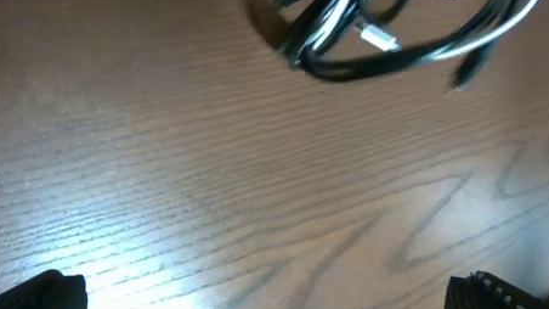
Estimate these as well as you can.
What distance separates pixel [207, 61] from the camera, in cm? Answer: 20 cm
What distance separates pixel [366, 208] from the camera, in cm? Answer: 28 cm
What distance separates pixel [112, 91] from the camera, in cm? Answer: 18 cm
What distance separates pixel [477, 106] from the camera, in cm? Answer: 34 cm
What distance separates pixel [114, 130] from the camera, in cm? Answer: 18 cm
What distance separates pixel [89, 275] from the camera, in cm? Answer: 19 cm
